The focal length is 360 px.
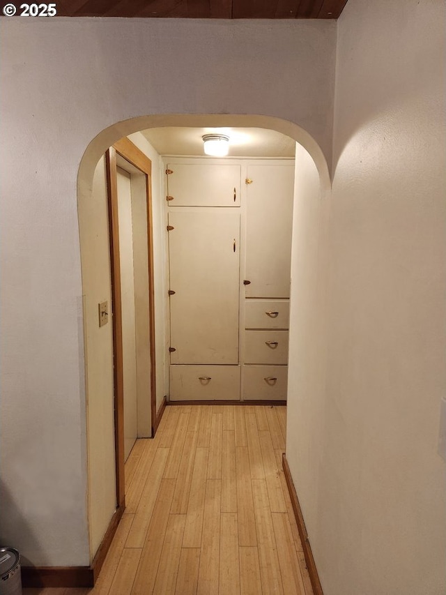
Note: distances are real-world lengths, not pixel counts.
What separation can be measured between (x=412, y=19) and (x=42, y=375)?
1624 millimetres

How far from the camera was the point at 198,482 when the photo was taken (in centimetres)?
229

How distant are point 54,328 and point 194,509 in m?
1.34

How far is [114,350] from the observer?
1.89m

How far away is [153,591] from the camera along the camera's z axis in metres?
1.56

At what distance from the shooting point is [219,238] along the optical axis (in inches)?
125

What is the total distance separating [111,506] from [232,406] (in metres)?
1.67

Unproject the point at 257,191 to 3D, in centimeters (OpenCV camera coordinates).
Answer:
(30, -91, 311)

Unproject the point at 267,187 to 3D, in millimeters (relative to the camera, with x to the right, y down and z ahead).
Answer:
(387, -947, 3105)

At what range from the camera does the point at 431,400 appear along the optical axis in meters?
0.67

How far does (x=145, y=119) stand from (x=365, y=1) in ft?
2.66

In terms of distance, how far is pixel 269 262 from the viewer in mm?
3205

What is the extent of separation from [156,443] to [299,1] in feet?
8.89

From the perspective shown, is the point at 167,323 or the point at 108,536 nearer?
the point at 108,536

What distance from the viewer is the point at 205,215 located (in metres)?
3.14

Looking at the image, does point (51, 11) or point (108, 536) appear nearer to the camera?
point (51, 11)

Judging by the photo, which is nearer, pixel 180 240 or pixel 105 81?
pixel 105 81

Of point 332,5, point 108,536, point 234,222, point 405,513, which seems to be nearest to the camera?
point 405,513

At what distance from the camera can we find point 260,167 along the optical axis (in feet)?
10.1

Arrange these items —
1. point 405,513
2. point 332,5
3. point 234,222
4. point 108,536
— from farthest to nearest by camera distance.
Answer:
point 234,222 > point 108,536 > point 332,5 > point 405,513

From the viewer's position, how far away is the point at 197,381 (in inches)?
133

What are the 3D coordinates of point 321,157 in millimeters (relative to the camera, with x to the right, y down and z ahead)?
(381, -541, 1395)

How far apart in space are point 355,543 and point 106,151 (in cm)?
183
